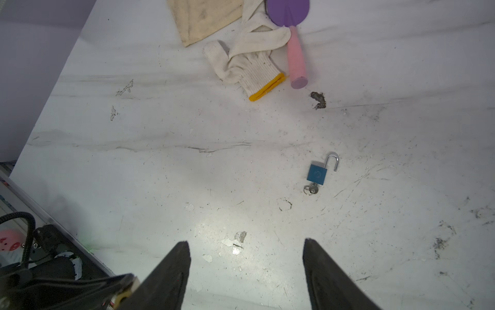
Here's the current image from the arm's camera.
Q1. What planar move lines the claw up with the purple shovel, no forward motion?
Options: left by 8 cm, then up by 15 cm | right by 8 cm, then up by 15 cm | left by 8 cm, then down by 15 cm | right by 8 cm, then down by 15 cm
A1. right by 8 cm, then up by 15 cm

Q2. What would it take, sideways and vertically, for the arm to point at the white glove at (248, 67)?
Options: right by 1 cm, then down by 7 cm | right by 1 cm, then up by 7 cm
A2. right by 1 cm, then up by 7 cm

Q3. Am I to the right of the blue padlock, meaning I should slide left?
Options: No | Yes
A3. No

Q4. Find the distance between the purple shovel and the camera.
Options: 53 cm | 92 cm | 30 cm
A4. 30 cm

